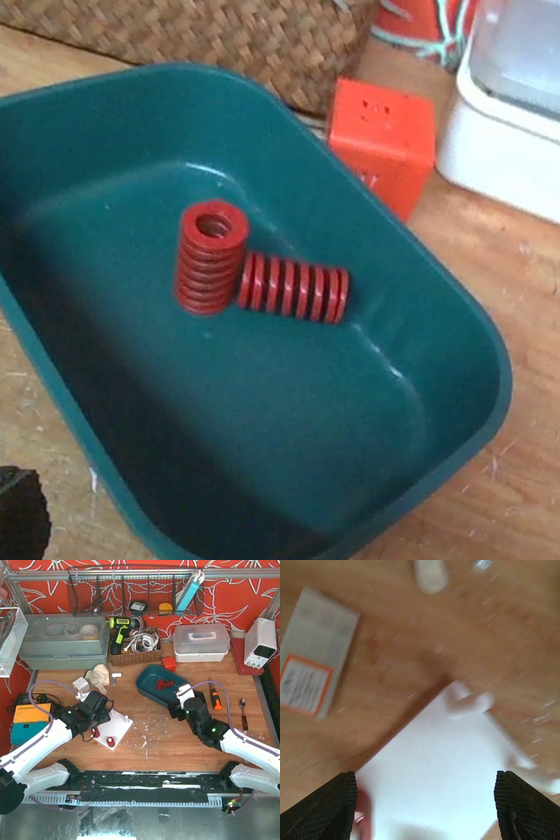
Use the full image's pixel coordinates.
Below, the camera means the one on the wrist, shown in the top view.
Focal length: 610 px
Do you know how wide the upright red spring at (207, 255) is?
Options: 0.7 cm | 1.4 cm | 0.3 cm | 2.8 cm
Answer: 2.8 cm
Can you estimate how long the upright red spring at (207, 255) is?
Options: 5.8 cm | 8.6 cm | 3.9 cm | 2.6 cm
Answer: 5.8 cm
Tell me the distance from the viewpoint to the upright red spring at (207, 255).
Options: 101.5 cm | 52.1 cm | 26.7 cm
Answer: 26.7 cm
